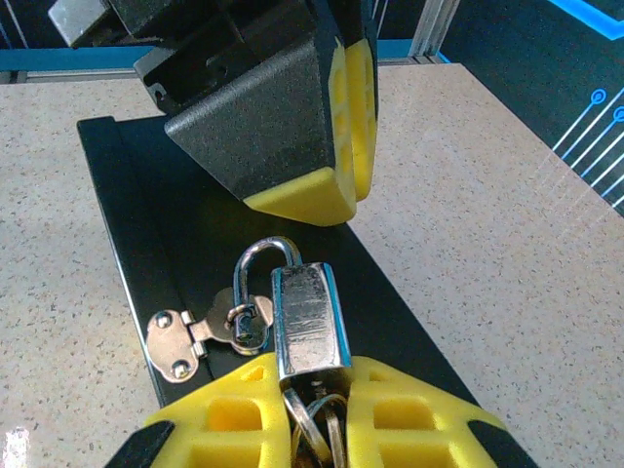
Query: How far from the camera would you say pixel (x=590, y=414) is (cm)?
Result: It's about 30.4 centimeters away.
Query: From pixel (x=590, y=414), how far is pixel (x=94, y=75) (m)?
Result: About 0.667 meters.
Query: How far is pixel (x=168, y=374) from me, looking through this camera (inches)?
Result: Estimated at 4.4 inches.
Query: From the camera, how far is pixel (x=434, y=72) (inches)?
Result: That's 24.7 inches.
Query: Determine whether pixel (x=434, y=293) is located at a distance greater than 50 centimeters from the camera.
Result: No
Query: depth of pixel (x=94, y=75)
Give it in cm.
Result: That's 51.1 centimeters.
